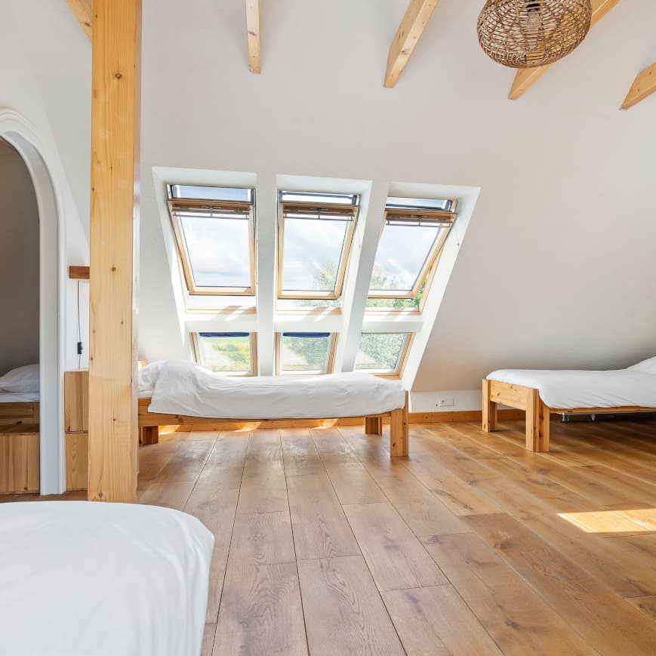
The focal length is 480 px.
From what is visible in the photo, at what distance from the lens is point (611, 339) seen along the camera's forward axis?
15.8 ft

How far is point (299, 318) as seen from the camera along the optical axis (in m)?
4.38

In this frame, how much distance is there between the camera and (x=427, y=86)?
2.80 m

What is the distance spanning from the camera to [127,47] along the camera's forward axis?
6.03 ft

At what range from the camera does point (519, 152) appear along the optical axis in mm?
3219

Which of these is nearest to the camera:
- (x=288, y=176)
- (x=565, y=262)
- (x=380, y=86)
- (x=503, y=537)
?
(x=503, y=537)

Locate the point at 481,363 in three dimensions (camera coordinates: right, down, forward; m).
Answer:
(1.54, 0.35, 4.76)

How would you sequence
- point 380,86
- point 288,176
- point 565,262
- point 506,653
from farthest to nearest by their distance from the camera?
point 565,262 > point 288,176 > point 380,86 > point 506,653

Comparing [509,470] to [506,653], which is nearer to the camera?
[506,653]

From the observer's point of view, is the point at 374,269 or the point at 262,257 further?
the point at 374,269

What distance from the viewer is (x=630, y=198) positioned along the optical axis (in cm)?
362

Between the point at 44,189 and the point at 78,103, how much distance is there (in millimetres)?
524

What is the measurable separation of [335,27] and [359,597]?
2.67 metres

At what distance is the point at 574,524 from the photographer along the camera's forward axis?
2286 millimetres

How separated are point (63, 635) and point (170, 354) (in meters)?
3.82

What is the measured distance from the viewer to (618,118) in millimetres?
3162

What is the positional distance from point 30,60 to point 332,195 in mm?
2026

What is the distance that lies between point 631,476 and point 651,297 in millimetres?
2159

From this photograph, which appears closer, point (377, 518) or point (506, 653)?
point (506, 653)

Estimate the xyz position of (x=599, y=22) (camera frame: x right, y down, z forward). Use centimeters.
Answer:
(154, -174, 269)

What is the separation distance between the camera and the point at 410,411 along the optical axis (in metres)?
4.83

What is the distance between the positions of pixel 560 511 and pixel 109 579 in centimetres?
237

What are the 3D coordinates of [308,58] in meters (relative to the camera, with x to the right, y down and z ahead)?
(-0.11, -1.49, 2.61)
